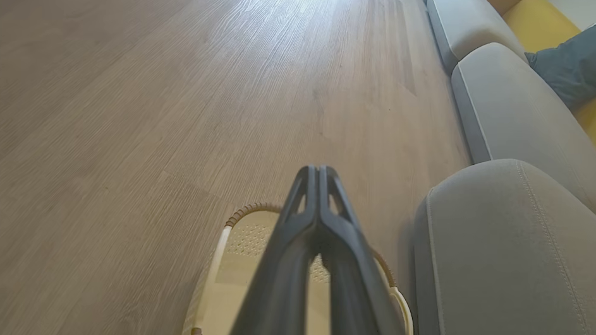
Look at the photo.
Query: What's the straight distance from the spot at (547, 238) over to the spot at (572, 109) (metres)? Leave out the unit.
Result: 1.363
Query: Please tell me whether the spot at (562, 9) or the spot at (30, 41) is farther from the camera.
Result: spot at (562, 9)
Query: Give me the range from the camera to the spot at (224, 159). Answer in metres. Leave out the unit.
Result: 0.625
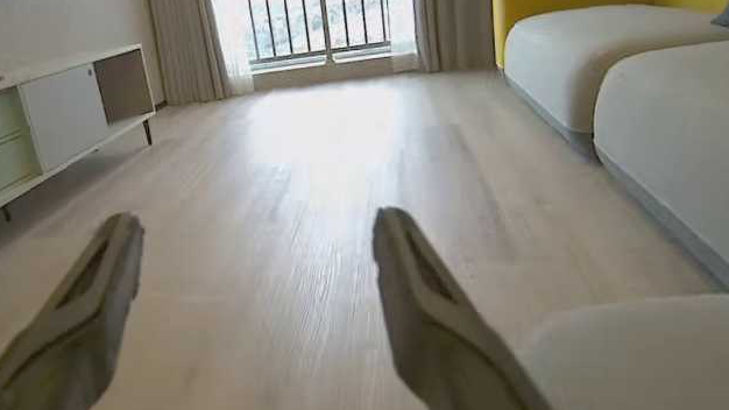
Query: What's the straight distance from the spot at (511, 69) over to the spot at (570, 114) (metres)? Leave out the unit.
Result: 0.854
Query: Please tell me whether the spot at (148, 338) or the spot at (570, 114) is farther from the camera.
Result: spot at (570, 114)
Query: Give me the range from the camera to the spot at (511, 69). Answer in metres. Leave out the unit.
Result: 2.510
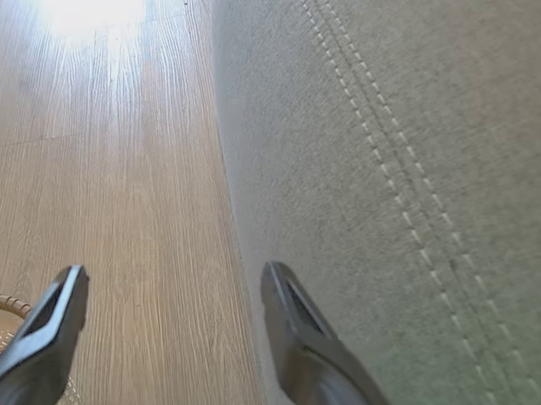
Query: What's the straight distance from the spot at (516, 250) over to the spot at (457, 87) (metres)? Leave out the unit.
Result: 0.057
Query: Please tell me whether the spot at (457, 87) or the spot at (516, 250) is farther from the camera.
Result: spot at (457, 87)
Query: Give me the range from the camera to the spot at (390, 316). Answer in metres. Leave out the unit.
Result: 0.148
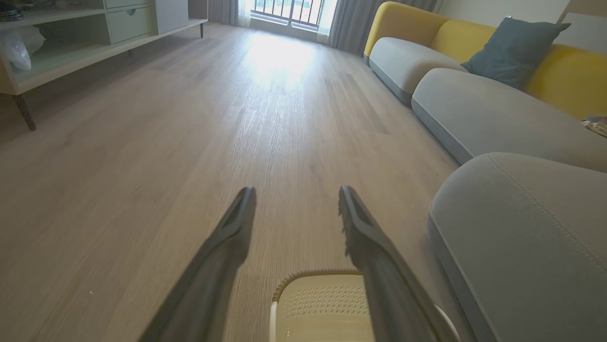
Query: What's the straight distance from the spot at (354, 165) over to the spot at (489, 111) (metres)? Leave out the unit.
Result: 0.638
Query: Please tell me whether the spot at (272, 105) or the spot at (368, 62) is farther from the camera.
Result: spot at (368, 62)
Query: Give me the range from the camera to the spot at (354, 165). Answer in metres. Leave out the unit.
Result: 1.020
